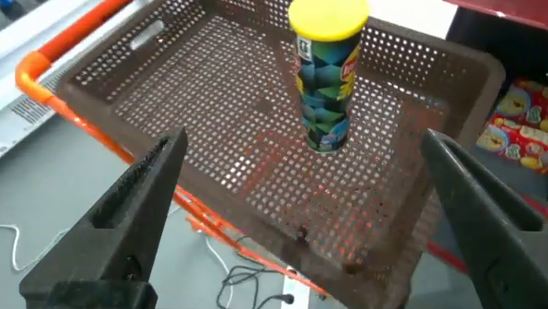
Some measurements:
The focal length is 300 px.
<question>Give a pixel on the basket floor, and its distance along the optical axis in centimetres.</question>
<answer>215,124, 45.1 centimetres</answer>
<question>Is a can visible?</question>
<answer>yes</answer>
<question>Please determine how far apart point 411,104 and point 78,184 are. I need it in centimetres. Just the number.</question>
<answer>128.6</answer>
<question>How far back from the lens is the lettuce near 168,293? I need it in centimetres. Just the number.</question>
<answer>not in view</answer>
